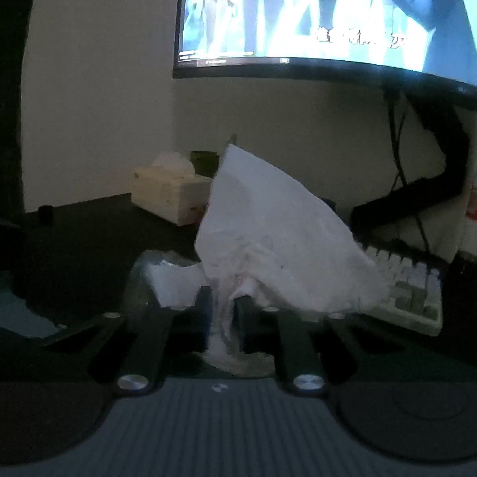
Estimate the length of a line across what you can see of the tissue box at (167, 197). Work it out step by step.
Actual size ≈ 8.0 cm
Endpoints: (164, 218), (173, 172)
Size in the image = √((173 − 164)² + (218 − 172)²) = 47 px
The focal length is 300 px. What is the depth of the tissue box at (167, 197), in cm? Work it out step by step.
Depth = focal length × actual size ÷ size in the image = 300 × 8.0 ÷ 47 = 51.1 cm
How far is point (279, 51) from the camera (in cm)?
33.9
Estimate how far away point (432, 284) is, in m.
0.311
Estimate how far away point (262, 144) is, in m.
0.666
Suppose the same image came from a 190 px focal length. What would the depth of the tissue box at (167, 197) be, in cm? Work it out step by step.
Depth = focal length × actual size ÷ size in the image = 190 × 8.0 ÷ 47 = 32.3 cm
